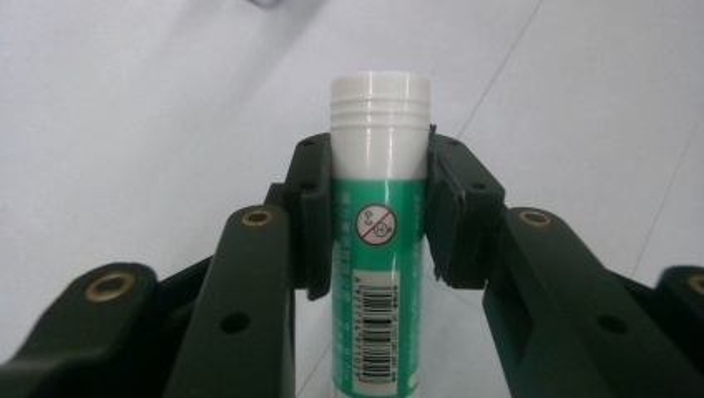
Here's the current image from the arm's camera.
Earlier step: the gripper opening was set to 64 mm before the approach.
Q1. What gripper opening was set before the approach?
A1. The gripper opening was set to 64 mm.

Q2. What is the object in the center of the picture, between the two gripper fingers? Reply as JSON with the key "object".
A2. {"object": "glue stick"}

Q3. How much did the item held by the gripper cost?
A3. Can't tell from the photo.

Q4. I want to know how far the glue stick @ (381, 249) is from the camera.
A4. 8.0 cm

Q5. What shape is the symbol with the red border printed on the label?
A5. The symbol with the red border is a circle.

